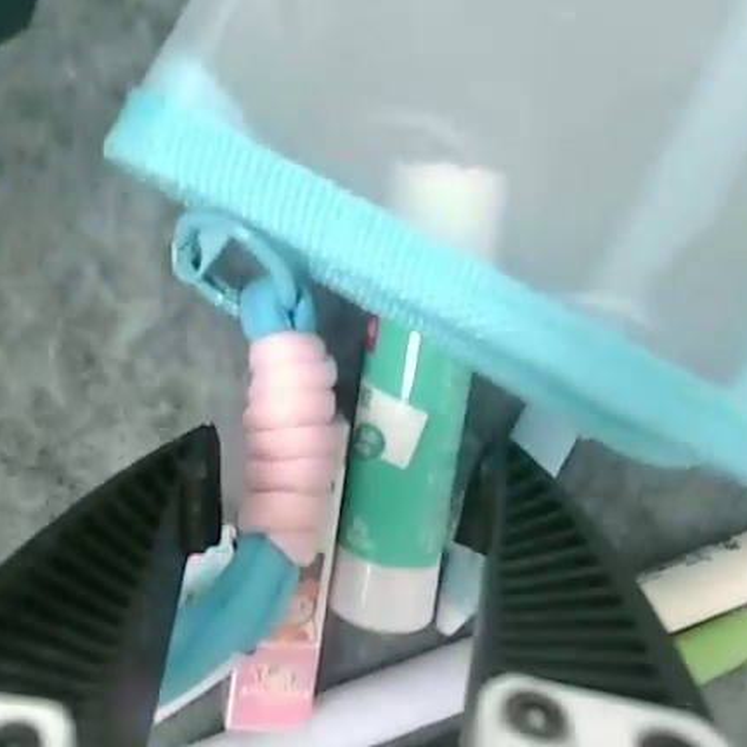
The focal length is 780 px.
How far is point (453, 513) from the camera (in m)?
0.15
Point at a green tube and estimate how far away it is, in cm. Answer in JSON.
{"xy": [396, 470], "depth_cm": 13.8}
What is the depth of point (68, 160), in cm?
14.0
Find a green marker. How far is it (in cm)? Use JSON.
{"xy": [725, 645], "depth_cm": 15.8}
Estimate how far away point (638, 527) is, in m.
0.16
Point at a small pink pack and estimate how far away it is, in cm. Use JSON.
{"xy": [271, 678], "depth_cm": 14.3}
